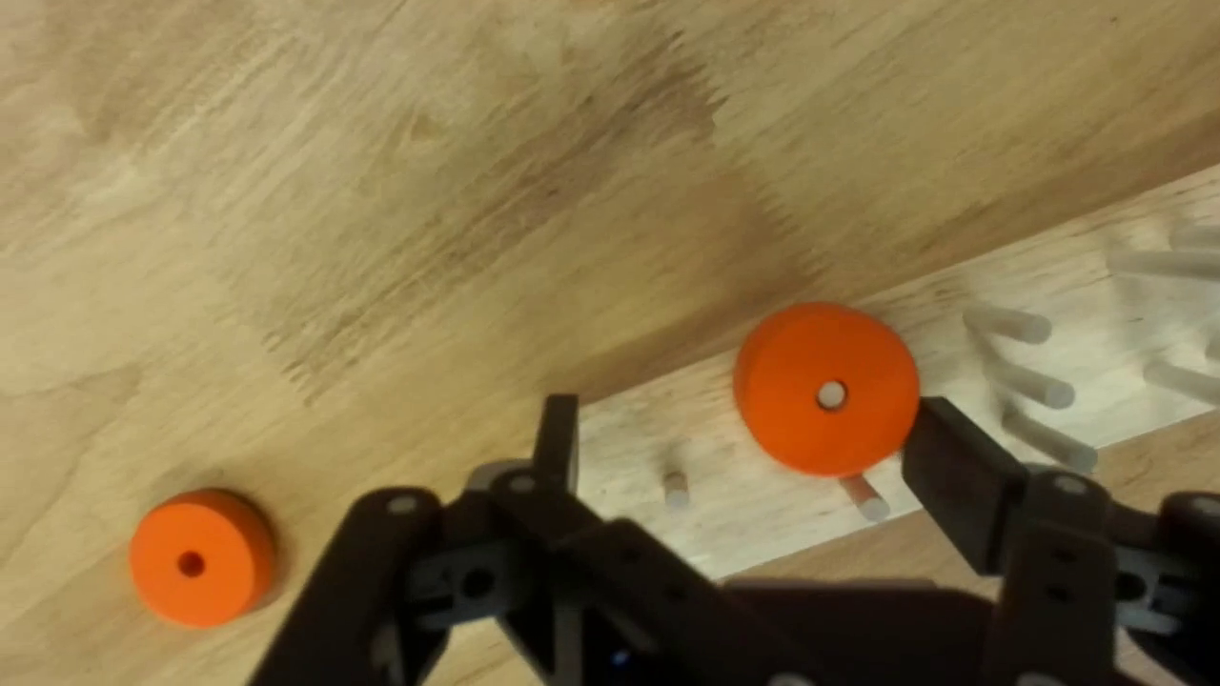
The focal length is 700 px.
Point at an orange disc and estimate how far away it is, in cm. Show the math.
Location: (823, 374)
Edges: (799, 469), (852, 309)
Apparent span = √((852 − 799)² + (469 − 309)²) = 169 px
Physical span ≈ 3.6 cm
Distance from the camera = focal length × physical span ÷ apparent span = 700 × 3.6 ÷ 169 = 14.9 cm
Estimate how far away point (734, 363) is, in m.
0.178
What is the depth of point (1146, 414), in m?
0.172
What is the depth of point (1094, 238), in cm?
16.7
